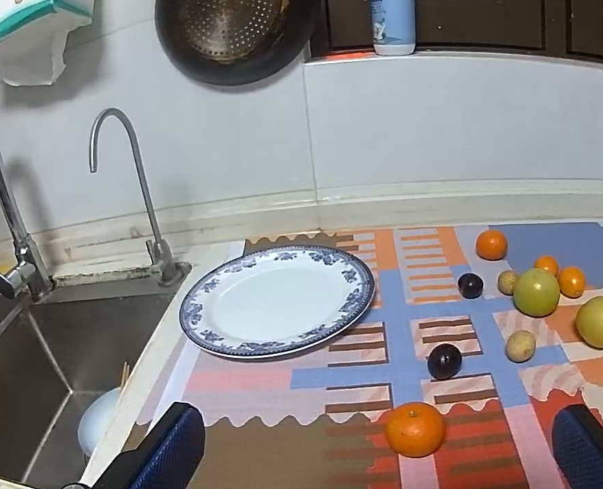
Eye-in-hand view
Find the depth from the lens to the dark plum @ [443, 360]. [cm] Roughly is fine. 32
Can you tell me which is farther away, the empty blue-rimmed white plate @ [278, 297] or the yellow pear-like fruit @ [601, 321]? empty blue-rimmed white plate
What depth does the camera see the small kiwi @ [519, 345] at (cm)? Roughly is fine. 32
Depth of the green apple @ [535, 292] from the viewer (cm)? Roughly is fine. 36
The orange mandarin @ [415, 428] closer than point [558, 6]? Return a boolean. true
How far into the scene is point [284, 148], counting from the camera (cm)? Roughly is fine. 60
